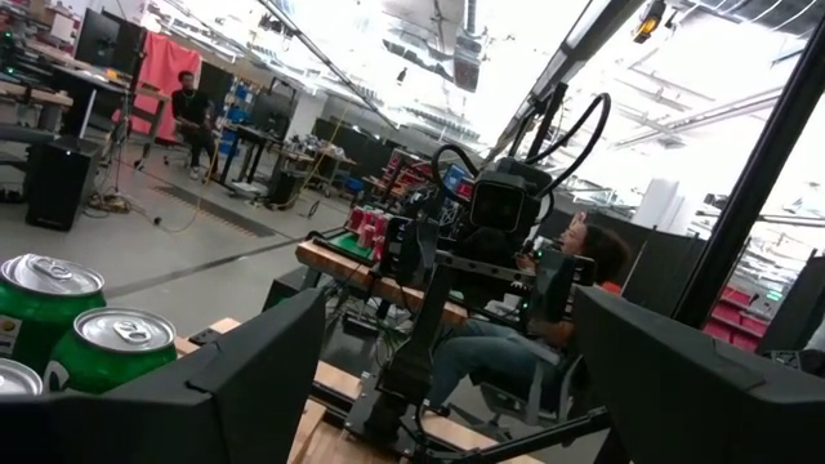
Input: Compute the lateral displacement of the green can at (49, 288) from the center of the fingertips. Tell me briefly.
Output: From here, 24.3 cm to the left.
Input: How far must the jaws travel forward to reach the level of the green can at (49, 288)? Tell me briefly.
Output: The green can at (49, 288) is 13.8 cm ahead.
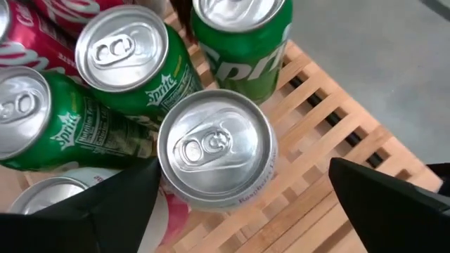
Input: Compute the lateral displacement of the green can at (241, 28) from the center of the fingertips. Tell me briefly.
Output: From here, 0.4 cm to the left.
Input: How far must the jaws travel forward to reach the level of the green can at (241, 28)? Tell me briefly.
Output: The green can at (241, 28) is 3.9 cm ahead.
